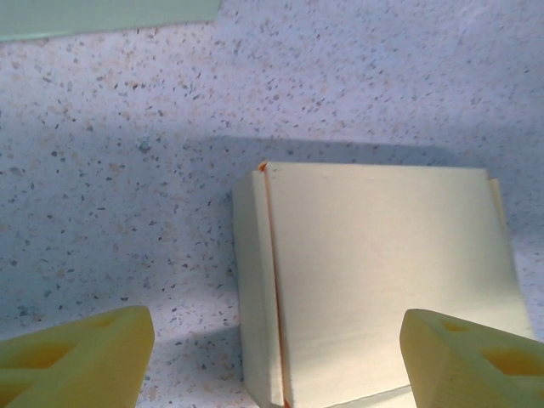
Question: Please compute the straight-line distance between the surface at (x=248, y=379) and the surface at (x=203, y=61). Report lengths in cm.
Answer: 17.1 centimeters

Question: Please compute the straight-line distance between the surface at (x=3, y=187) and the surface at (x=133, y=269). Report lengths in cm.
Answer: 6.6 centimeters

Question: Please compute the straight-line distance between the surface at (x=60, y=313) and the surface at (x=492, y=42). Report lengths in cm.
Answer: 37.6 centimeters

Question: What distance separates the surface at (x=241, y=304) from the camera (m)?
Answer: 0.167 meters

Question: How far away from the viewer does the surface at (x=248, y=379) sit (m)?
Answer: 0.157 meters

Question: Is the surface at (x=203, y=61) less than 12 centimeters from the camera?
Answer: no

